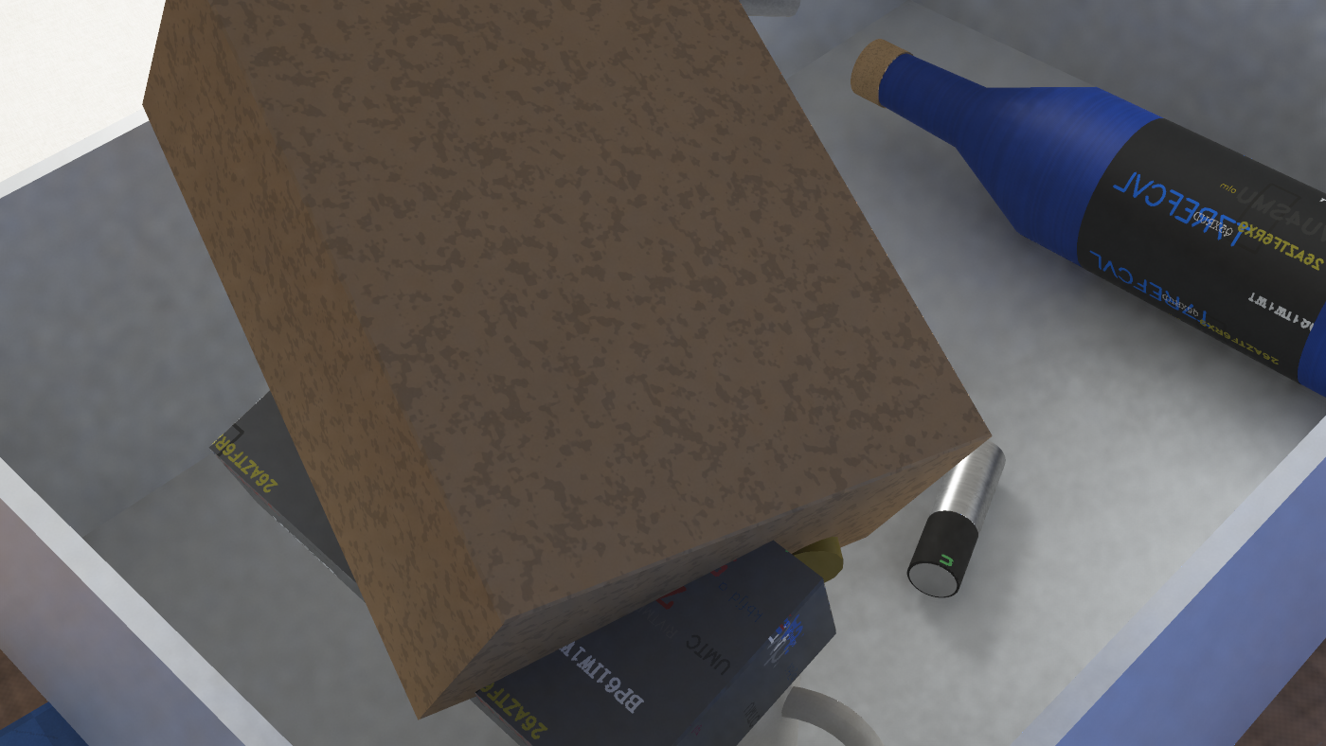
### Check if the battery at pixel (x=956, y=523) is closer to camera than the box at pixel (x=546, y=304).
A: No
B: Yes
A

### Give me the depth of the bottle at pixel (x=1135, y=203).
A: 34.6 cm
B: 16.4 cm
C: 73.0 cm
C

### Now find how far the battery at pixel (x=956, y=523) is from the spot at (x=1020, y=213).
A: 12.1 cm
B: 18.0 cm
B

### Now determine: the spot at (x=1297, y=224) or the spot at (x=1255, y=641), which is farther from the camera?
A: the spot at (x=1297, y=224)
B: the spot at (x=1255, y=641)
A

### Please report the distance between the lens and the spot at (x=1020, y=213).
A: 41.6 cm
B: 77.2 cm
B

